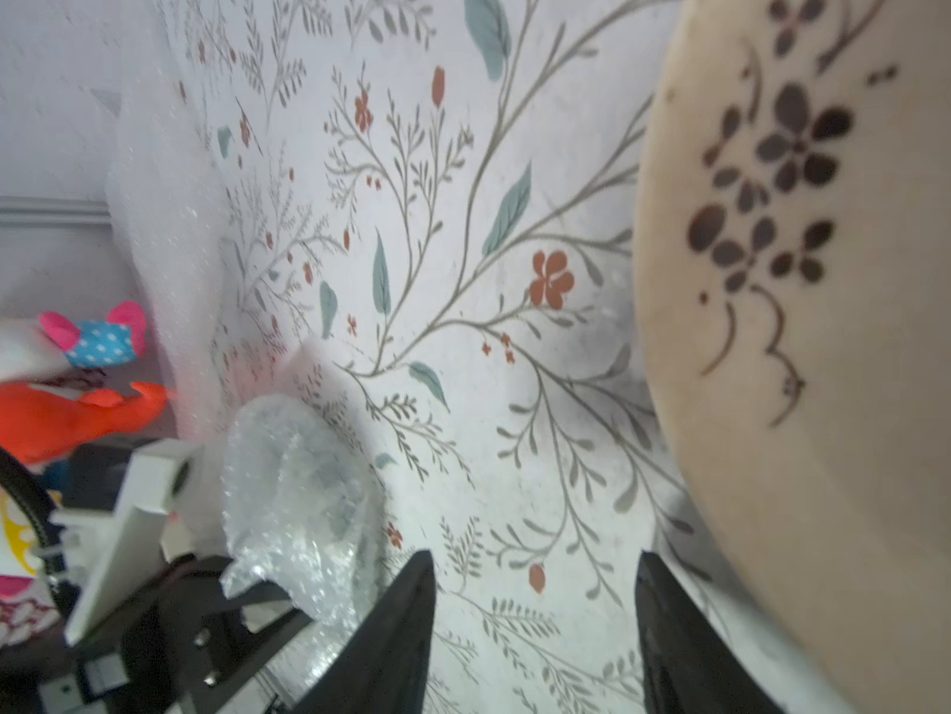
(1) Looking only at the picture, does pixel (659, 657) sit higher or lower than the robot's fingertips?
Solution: Lower.
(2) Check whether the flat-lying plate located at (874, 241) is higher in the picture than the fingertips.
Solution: Yes.
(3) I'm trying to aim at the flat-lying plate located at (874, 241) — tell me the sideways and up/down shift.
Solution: Right 52 millimeters / up 74 millimeters.
